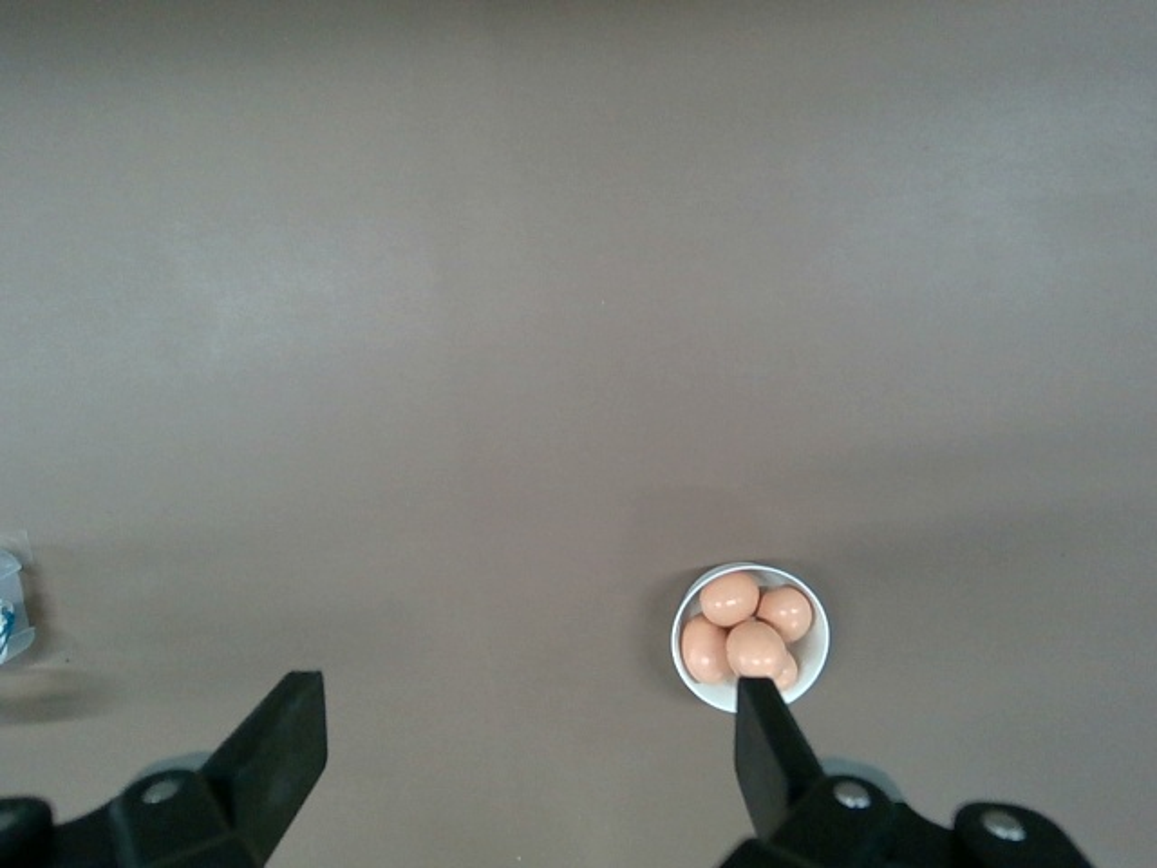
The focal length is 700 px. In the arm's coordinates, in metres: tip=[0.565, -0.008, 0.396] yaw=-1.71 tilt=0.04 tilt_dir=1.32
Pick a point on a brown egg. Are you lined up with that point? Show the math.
Brown egg: pixel (729, 601)
Going straight down, the gripper lands at: (585, 456)
Gap right in the image: about 0.107 m
Gap up in the image: about -0.103 m
Image right, in the arm's axes = (cos(yaw), sin(yaw)) = (cos(-1.71), sin(-1.71)) = (-0.139, -0.990)
Image up, in the arm's axes = (-sin(yaw), cos(yaw)) = (0.990, -0.139)
Move = gap right * image right + gap up * image up = 0.107 * (-0.139, -0.990) + (-0.103) * (0.990, -0.139) = (-0.117, -0.092) m
Goal = tip + move = (0.565, -0.008) + (-0.117, -0.092) = (0.448, -0.100) m
Distance to move = sqrt((-0.117)^2 + (-0.092)^2) = 0.149 m
Lined up (within 0.02 m)? 0.149 >= 0.02, so no
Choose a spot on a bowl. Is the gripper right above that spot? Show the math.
Bowl: pixel (808, 651)
Going straight down, the gripper lands at: (585, 456)
Gap right in the image: about 0.172 m
Gap up in the image: about -0.150 m
Image right, in the arm's axes = (cos(yaw), sin(yaw)) = (cos(-1.71), sin(-1.71)) = (-0.139, -0.990)
Image up, in the arm's axes = (-sin(yaw), cos(yaw)) = (0.990, -0.139)
Move = gap right * image right + gap up * image up = 0.172 * (-0.139, -0.990) + (-0.150) * (0.990, -0.139) = (-0.172, -0.149) m
Goal = tip + move = (0.565, -0.008) + (-0.172, -0.149) = (0.393, -0.157) m
Distance to move = sqrt((-0.172)^2 + (-0.149)^2) = 0.228 m
Lined up (within 0.02 m)? 0.228 >= 0.02, so no
